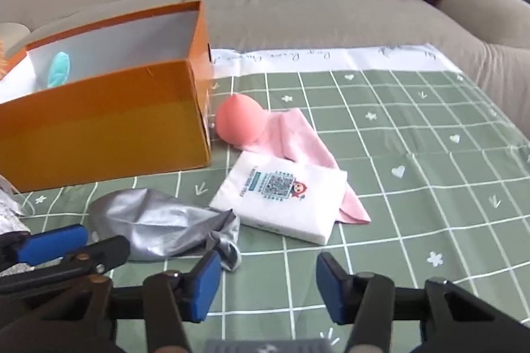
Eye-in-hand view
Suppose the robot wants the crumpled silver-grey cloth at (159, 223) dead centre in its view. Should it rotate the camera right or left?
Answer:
left
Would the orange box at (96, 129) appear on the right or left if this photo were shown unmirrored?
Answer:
left
